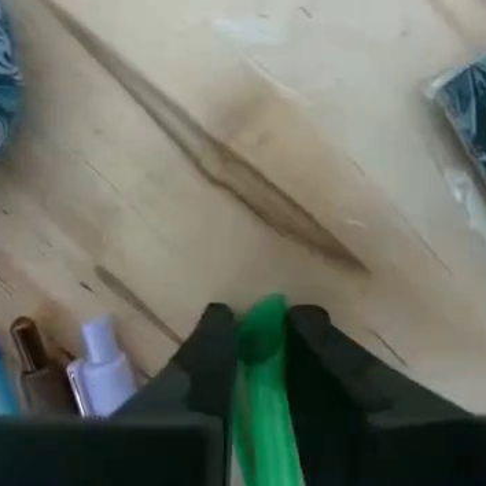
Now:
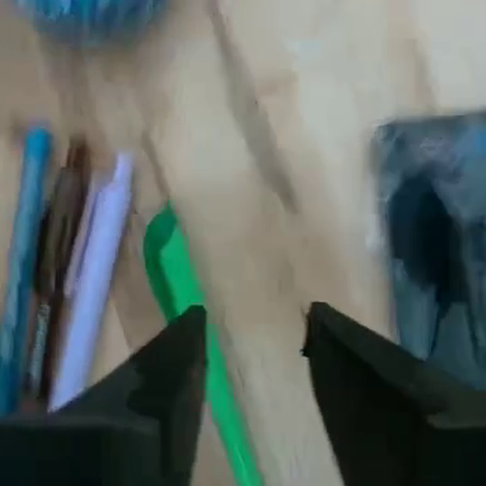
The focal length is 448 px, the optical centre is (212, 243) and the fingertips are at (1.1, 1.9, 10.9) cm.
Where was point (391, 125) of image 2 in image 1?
[461, 77]
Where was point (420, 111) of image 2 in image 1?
out of view
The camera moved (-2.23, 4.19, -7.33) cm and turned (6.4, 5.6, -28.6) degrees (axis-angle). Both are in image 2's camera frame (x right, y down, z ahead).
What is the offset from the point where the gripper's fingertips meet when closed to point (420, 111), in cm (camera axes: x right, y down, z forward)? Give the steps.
Same point in image 1: out of view, so can't triangulate
Estimated depth ≈ 16.4 cm
Right of the camera = (x - centre x) × depth / focal length = (420 - 212) × 16.4 / 448 = 7.6 cm
Down from the camera = (y - centre y) × depth / focal length = (111 - 243) × 16.4 / 448 = -4.8 cm
From the fingertips = (right, down, depth) - fingertips = (7.6, -4.8, 16.4) - (1.1, 1.9, 10.9) = (6.5, -6.7, 5.5) cm
Between the fingers? no
